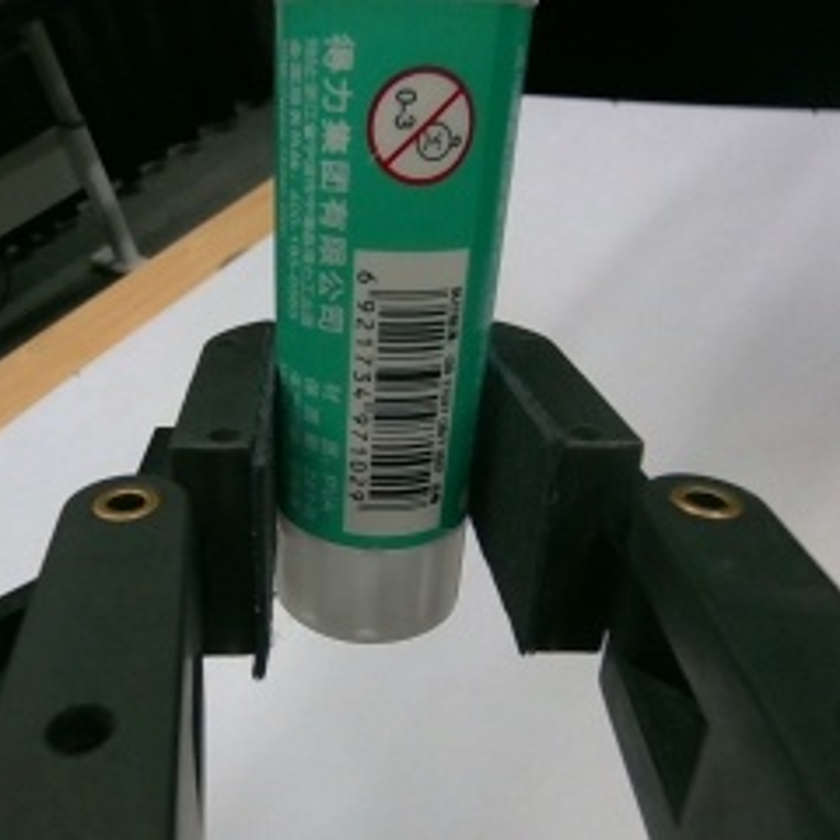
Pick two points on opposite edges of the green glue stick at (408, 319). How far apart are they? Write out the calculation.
Actual size: about 2.5 cm
Opposite edges: (277, 317), (490, 321)
Apparent size = sqrt((490 - 277)^2 + (321 - 317)^2) = 213 px
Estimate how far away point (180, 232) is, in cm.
205.3
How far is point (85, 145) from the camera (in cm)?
172.2
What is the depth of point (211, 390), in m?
0.089
